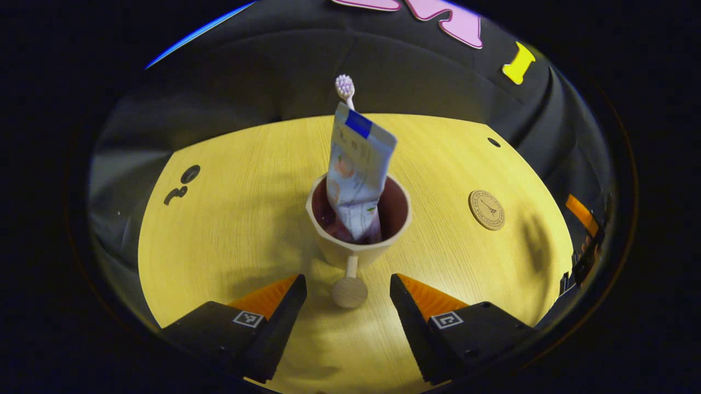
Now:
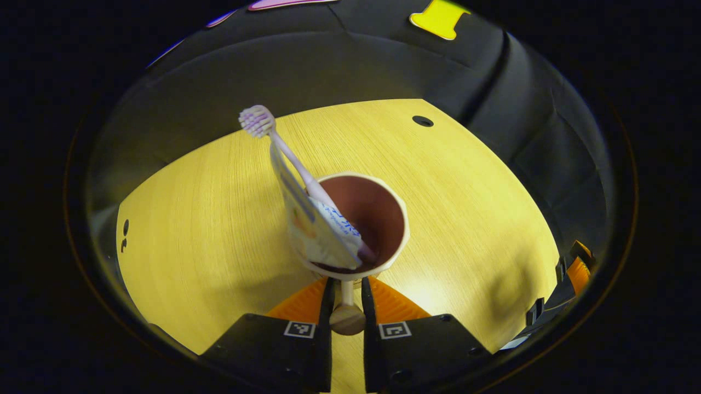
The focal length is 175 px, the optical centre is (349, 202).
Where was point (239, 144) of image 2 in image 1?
[385, 123]
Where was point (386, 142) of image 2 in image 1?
[483, 151]
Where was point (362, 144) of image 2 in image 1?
[472, 149]
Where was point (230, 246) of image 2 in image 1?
[417, 196]
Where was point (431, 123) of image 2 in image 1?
[499, 145]
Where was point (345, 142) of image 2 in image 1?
[463, 145]
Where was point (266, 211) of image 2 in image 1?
[438, 176]
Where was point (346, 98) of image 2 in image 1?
[451, 114]
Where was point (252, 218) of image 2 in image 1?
[430, 179]
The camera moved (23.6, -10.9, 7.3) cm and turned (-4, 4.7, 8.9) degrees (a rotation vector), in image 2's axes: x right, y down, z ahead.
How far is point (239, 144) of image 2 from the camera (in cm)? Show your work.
In image 1: (385, 123)
Lens distortion: too large to triangulate
Depth ≈ 28.1 cm
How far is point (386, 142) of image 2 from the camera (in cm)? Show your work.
In image 1: (483, 151)
Lens distortion: too large to triangulate
Depth ≈ 29.9 cm
